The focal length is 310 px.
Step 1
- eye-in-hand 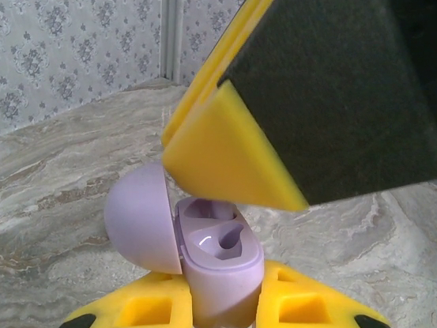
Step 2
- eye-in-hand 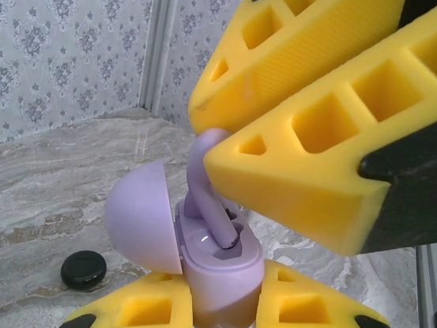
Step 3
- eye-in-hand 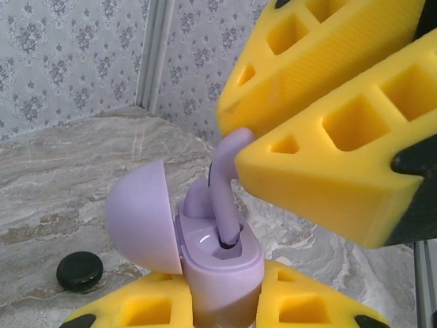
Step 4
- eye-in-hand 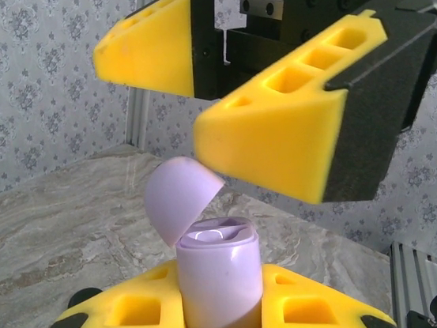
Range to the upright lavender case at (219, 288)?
Around 6.5 cm.
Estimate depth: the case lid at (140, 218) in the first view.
Around 6.9 cm.
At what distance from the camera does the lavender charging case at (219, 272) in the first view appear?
Around 7.0 cm.
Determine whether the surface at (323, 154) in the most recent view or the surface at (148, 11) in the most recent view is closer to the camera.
The surface at (323, 154) in the most recent view.
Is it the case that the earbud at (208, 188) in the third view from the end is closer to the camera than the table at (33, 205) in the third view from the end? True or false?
True.
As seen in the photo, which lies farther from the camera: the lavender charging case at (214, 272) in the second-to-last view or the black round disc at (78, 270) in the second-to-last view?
The black round disc.
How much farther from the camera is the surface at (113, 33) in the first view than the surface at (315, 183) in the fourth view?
60.0 cm.
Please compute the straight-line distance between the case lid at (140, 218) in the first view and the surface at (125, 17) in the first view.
Around 74.1 cm.
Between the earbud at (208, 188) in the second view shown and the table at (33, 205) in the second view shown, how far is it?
Around 44.1 cm.
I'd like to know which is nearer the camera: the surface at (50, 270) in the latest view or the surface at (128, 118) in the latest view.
The surface at (50, 270) in the latest view.
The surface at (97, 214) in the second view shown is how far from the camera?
Around 45.1 cm.
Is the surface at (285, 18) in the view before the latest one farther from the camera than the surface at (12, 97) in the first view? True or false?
False.
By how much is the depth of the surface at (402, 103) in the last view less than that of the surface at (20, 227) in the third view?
30.1 cm.
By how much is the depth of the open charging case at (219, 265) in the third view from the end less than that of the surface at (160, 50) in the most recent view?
9.5 cm.
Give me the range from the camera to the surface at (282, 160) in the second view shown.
Around 5.9 cm.
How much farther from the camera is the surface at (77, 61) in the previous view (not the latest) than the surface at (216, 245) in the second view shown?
54.3 cm.
